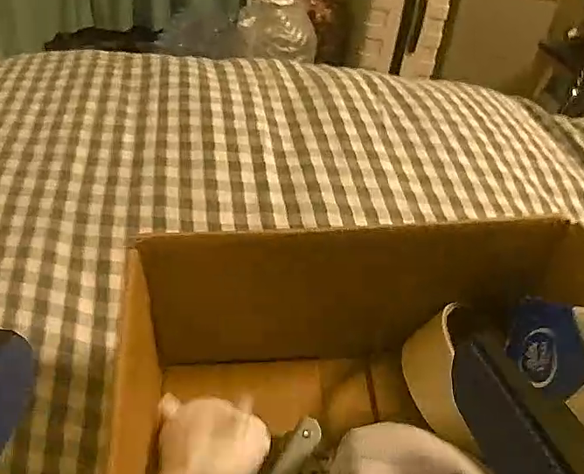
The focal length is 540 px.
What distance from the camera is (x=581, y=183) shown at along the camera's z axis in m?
0.46

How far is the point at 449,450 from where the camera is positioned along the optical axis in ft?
0.69

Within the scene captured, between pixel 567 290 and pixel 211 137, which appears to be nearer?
pixel 567 290

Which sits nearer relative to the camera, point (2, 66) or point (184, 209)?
point (184, 209)

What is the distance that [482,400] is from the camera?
0.11 meters

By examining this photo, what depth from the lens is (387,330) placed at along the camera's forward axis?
291mm

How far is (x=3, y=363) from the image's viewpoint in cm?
9.7

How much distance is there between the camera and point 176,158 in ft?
1.33

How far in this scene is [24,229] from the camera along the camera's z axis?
33.9 centimetres

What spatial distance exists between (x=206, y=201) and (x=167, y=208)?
0.03 metres

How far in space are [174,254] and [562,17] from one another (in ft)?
6.75

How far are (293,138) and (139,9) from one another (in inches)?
72.86

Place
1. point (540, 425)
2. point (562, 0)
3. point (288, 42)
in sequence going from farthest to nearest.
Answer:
point (562, 0) > point (288, 42) > point (540, 425)

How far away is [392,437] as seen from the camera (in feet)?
0.73

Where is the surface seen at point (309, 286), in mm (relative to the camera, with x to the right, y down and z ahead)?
(8, 23, 252)

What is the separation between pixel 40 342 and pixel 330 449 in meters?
0.17

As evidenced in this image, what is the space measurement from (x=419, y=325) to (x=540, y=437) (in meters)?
0.21

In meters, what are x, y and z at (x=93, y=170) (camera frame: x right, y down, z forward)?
(-0.152, -0.049, 0.391)

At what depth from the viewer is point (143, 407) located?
21.9cm

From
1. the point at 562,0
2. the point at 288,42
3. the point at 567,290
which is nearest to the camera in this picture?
the point at 567,290

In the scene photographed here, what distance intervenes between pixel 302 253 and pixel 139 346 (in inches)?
3.16

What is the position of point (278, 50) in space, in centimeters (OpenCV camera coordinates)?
(-3.3, -51.5, 143.1)
